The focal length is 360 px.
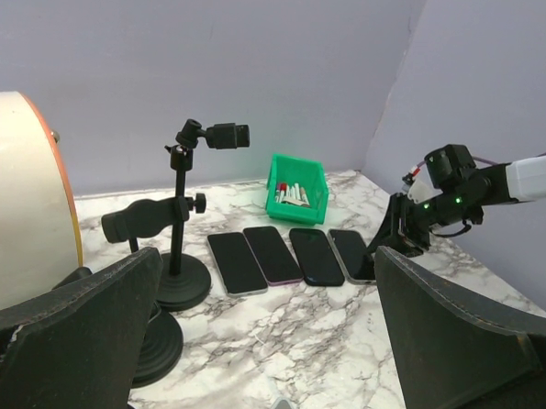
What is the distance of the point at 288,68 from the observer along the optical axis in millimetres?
772

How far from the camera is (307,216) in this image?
729mm

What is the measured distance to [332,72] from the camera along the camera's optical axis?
838mm

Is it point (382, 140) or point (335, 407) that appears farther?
point (382, 140)

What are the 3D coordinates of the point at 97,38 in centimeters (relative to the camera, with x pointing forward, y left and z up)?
(56.7, 27.3, 25.9)

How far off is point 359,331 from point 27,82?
0.635m

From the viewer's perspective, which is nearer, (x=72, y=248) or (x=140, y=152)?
(x=72, y=248)

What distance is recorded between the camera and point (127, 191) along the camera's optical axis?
73.4cm

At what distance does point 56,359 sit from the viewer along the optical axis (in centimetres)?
8.2

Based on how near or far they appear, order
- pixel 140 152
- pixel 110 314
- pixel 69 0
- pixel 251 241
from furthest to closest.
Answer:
pixel 140 152 → pixel 251 241 → pixel 69 0 → pixel 110 314

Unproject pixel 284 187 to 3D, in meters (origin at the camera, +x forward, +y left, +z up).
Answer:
(0.856, -0.027, 0.040)

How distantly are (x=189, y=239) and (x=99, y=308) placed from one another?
559 mm

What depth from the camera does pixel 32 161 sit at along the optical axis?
34.8 centimetres

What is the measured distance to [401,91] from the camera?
94.9cm

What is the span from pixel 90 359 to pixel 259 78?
2.360 ft

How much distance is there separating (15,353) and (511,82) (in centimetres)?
89.8

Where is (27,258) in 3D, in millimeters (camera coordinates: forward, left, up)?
(364, 246, -54)

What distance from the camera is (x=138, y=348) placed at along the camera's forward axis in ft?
0.413

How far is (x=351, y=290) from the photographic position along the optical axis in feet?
2.056

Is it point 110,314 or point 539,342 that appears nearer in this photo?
point 539,342

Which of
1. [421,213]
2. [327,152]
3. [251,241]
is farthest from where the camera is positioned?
[327,152]

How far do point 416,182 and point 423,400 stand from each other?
652 millimetres

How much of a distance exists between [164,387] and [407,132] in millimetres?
827
